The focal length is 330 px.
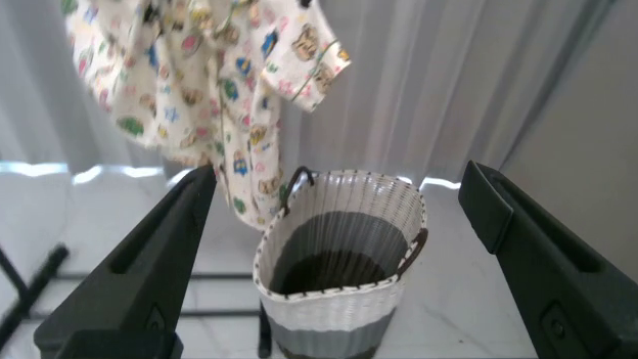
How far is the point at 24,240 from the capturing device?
1161mm

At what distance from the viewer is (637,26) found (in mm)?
1052

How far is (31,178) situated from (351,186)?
1425 mm

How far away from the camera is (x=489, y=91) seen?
142.3 centimetres

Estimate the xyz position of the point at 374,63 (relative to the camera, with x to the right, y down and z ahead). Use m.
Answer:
(0.223, -0.466, 1.336)

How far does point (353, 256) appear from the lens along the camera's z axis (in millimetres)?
1076

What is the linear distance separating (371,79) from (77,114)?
124.2 centimetres

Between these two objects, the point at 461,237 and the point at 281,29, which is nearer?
the point at 281,29

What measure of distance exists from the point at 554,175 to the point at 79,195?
1924 mm

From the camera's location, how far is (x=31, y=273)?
1.065 meters

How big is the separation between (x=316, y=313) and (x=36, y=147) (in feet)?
4.995

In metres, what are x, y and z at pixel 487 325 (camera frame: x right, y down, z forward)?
(0.570, 0.497, 1.118)

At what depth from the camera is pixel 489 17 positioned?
1254mm

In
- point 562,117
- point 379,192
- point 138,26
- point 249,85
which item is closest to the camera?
point 138,26

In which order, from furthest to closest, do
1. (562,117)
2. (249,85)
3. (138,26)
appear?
1. (562,117)
2. (249,85)
3. (138,26)

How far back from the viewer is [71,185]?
1406 millimetres

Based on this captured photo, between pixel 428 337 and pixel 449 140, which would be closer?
pixel 428 337

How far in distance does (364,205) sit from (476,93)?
820 mm

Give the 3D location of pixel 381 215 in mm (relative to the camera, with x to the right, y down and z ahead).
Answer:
(190, 109, 1009)

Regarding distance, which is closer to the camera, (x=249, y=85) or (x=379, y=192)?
(x=249, y=85)

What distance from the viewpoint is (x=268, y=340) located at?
0.984 m

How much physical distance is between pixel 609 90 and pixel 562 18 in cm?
34.9

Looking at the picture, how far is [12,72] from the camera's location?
3.995ft
